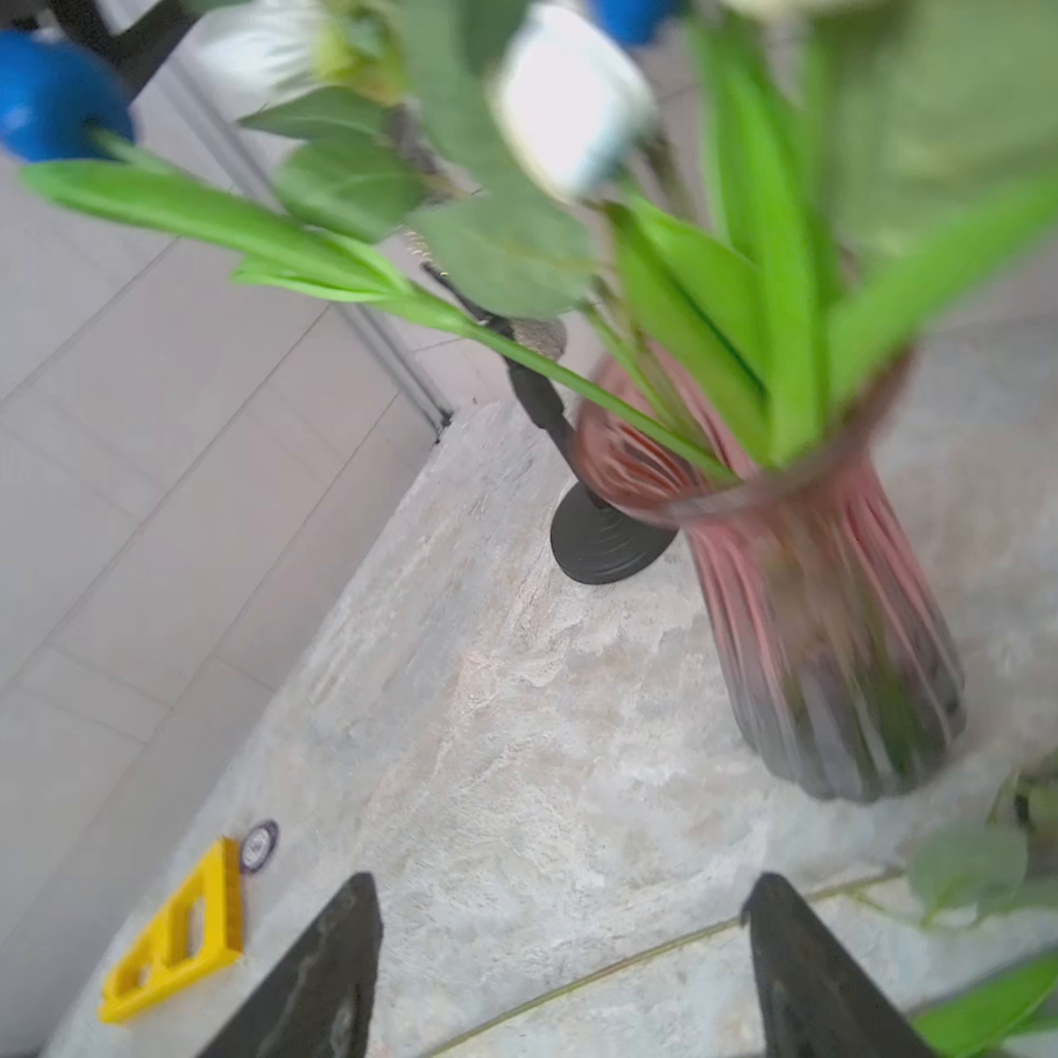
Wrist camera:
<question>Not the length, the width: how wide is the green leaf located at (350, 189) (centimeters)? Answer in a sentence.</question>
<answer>Edge to edge, the green leaf located at (350, 189) spans 3.5 cm.</answer>
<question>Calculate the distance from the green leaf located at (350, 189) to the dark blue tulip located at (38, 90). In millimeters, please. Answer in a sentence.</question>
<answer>The real-world distance between the green leaf located at (350, 189) and the dark blue tulip located at (38, 90) is approximately 84 mm.</answer>
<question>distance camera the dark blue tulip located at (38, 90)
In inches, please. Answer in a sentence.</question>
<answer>From where the picture was taken, the dark blue tulip located at (38, 90) is about 6.4 in away.</answer>
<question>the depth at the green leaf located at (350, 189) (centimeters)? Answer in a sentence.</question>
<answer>Looking through the camera, the green leaf located at (350, 189) is about 17.6 cm away.</answer>
